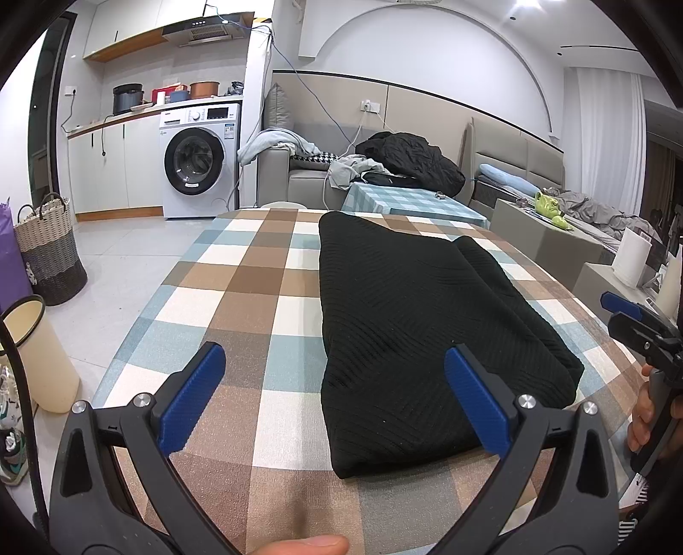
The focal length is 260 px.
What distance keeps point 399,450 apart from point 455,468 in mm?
56

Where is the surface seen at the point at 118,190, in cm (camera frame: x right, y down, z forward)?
(-209.6, -72.9, 181.0)

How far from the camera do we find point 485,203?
268.9cm

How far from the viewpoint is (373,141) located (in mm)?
2070

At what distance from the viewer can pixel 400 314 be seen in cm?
27.9

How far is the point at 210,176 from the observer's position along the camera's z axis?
1806 millimetres

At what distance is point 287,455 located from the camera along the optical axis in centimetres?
14.4

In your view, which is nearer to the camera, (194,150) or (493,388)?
(493,388)

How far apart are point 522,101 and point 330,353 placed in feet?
14.38

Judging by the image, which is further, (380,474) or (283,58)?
(283,58)

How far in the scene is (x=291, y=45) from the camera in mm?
2068

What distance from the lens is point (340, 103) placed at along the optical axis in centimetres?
245.1

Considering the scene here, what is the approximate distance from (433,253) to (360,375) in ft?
0.90

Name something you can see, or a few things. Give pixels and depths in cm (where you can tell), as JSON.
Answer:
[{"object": "checked table", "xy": [256, 278], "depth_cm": 34.7}, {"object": "cream bin", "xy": [39, 350]}, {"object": "black ribbed knit garment", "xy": [410, 325], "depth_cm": 26.7}, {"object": "woven basket", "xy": [51, 252]}]

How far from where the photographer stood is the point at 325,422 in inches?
6.46

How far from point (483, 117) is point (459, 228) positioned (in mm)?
3158

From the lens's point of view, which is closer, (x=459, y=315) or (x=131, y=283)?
(x=459, y=315)

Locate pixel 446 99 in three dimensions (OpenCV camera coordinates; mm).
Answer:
(1410, -2048, 2525)
